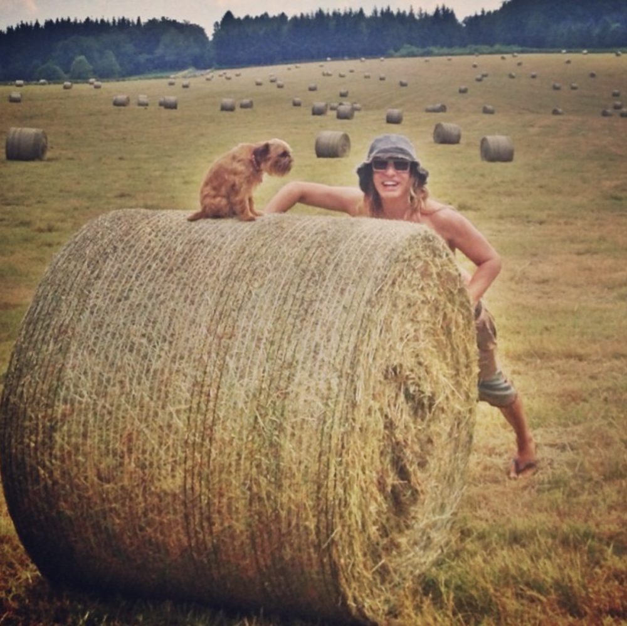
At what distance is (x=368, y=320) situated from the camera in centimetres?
400

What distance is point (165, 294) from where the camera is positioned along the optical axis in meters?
4.25

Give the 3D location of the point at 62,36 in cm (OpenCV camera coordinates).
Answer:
(-494, -543, 1938)

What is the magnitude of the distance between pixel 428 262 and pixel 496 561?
1.49 meters

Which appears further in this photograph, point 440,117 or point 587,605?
point 440,117

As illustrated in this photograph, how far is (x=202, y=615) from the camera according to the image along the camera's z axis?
4266 millimetres

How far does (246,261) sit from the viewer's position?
4301 millimetres

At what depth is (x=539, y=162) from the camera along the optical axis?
22.1m

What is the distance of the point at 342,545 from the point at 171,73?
6299cm

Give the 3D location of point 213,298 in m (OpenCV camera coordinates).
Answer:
(-0.42, -0.06, 4.18)

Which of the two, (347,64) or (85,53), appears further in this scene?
(347,64)

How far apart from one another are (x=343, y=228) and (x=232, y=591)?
1649 mm

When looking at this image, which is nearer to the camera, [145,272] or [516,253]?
[145,272]

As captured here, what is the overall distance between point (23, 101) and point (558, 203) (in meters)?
25.6

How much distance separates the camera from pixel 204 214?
4816mm

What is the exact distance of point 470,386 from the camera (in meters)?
5.50

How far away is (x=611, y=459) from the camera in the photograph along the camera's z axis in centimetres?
609

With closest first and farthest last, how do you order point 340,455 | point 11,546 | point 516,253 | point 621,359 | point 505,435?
point 340,455 < point 11,546 < point 505,435 < point 621,359 < point 516,253

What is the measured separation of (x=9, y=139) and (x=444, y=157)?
32.2 feet

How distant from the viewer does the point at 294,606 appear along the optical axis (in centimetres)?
406

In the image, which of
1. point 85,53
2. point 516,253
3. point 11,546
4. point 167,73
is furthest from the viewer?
point 167,73

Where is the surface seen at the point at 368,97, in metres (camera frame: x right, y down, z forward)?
(2.38, -9.33, 42.69)

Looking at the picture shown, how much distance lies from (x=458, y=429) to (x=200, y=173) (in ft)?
48.2
